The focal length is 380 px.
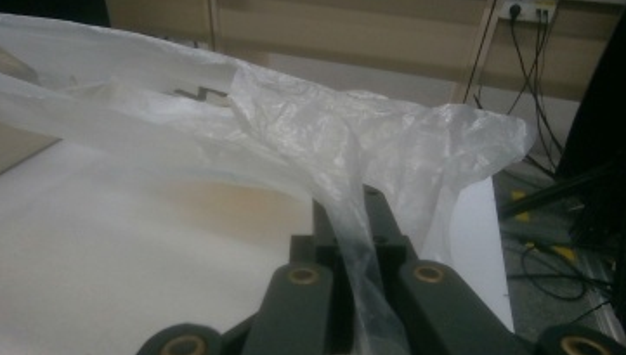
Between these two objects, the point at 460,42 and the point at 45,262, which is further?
the point at 460,42

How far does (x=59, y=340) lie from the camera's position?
240mm

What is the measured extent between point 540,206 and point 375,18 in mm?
969

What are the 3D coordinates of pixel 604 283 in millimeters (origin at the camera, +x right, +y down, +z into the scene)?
(883, 321, 1125)

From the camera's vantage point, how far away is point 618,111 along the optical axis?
3.660ft

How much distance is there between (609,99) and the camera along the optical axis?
111.8 centimetres

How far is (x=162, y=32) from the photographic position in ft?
6.200

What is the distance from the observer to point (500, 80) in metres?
1.561

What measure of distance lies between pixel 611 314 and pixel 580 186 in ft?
1.290

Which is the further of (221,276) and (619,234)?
(619,234)

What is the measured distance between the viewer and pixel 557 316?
3.443 feet

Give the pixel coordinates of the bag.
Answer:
(352,154)

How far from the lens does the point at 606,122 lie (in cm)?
114.8

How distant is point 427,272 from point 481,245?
286 millimetres

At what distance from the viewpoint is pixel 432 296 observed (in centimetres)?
6.6

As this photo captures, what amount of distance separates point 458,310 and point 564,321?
4.095ft

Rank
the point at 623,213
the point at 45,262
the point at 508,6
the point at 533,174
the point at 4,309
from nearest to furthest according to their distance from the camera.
the point at 4,309 → the point at 45,262 → the point at 623,213 → the point at 508,6 → the point at 533,174

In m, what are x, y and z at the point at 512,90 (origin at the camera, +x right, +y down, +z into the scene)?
(0.825, -0.358, 1.566)
